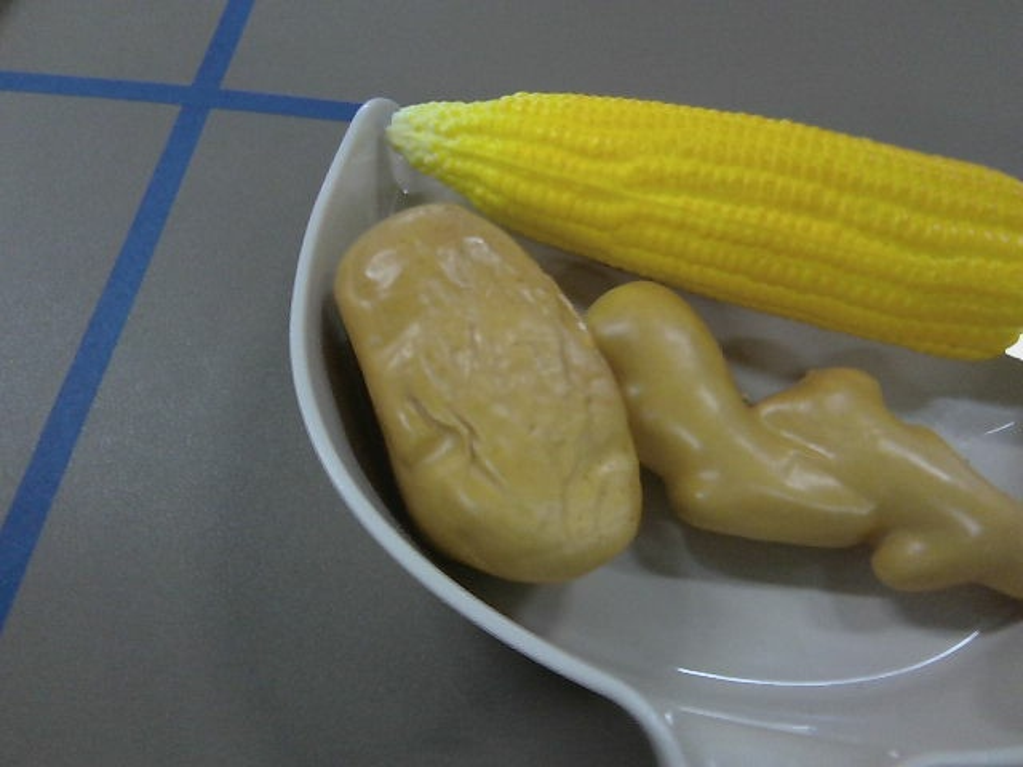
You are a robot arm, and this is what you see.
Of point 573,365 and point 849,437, point 573,365 is higher.
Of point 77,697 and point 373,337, point 373,337 is higher.
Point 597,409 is 5.3 cm above the table.
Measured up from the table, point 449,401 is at 5.6 cm.
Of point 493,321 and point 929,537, point 929,537 is lower.
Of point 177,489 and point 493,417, point 493,417 is higher.
